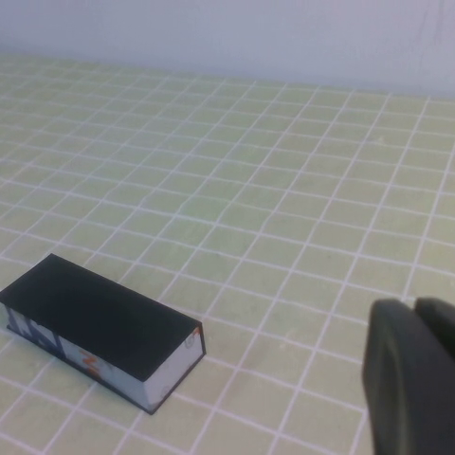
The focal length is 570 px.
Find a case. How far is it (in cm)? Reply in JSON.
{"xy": [100, 327], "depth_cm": 42.2}
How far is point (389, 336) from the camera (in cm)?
10.2
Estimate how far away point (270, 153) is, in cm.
68.3
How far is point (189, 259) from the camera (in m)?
0.545
